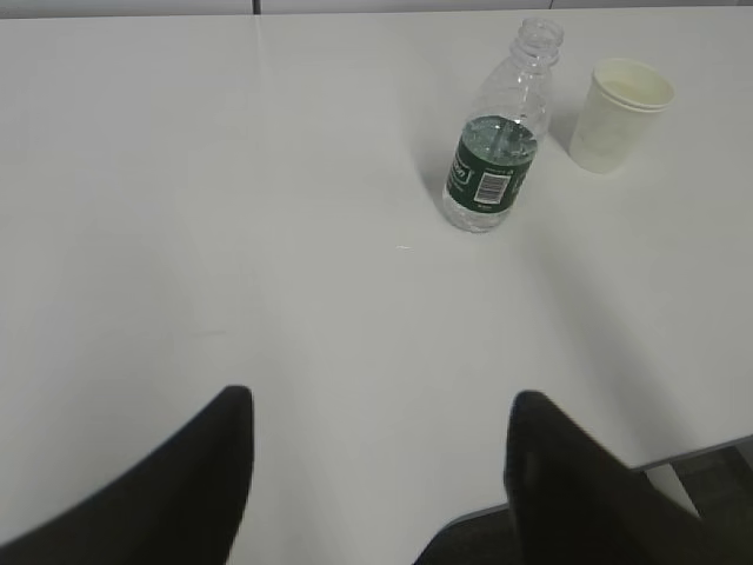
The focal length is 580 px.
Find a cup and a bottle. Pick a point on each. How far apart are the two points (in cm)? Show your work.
Cup: at (628, 94), depth ≈ 48.8 cm
Bottle: at (506, 128), depth ≈ 38.5 cm
Gap across the image ≈ 13.5 cm
Depth gap = 48.8 − 38.5 = 10.3 cm
Total distance = √(gap across the image² + depth gap²) = √(13.5² + 10.3²) = 17.0 cm
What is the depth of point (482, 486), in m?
0.342
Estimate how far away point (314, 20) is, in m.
0.633
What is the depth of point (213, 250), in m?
0.424
